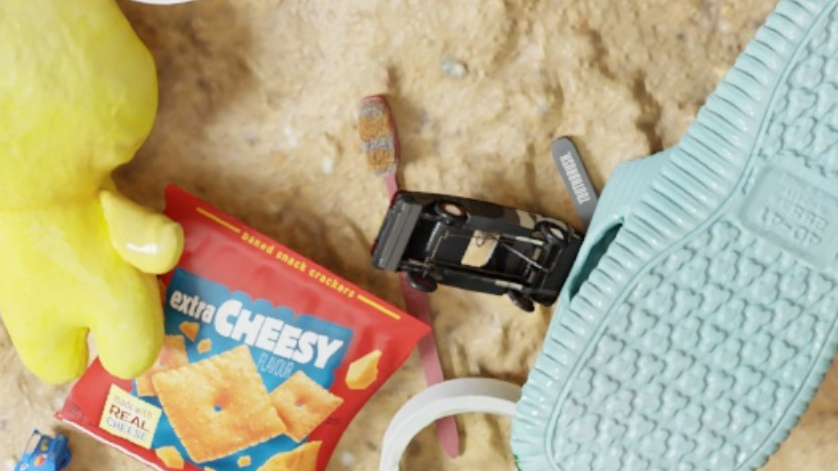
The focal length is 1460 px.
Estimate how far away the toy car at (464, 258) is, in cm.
63.7
